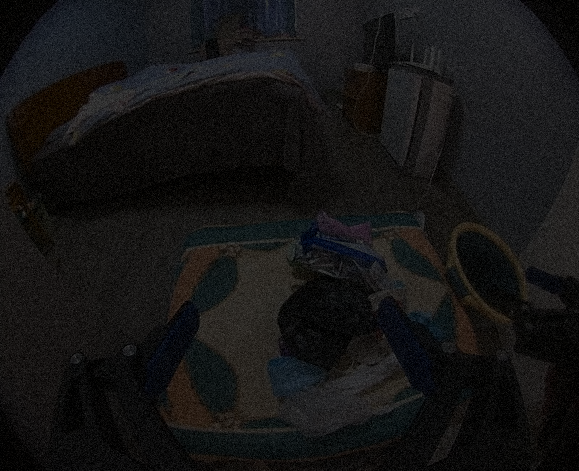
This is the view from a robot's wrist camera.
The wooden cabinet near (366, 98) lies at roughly 1319 millimeters from the camera.
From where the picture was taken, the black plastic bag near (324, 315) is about 274 millimeters away.
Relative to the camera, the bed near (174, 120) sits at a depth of 701 millimeters.
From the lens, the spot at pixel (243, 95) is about 656 millimeters away.
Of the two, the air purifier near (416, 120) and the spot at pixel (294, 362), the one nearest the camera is the spot at pixel (294, 362).
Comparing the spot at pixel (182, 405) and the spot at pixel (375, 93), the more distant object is the spot at pixel (375, 93).
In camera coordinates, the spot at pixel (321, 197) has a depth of 927 millimeters.
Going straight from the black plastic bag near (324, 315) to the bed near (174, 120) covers 869 millimeters.
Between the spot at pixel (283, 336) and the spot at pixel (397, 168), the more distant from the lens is the spot at pixel (397, 168).
